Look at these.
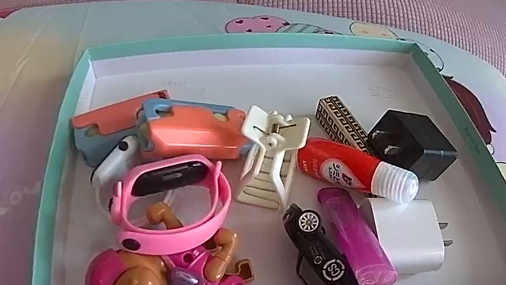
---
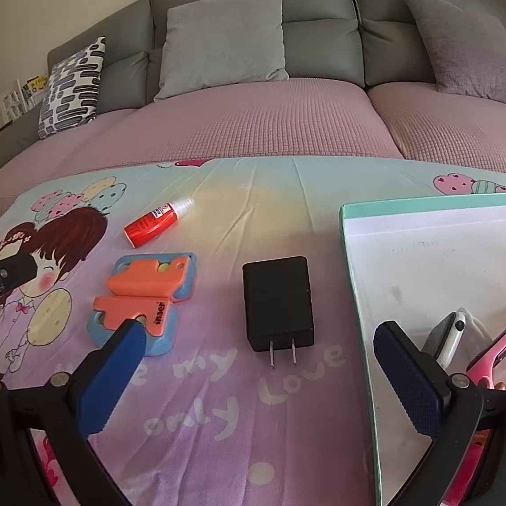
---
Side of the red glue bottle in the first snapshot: right.
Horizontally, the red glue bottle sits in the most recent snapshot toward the left.
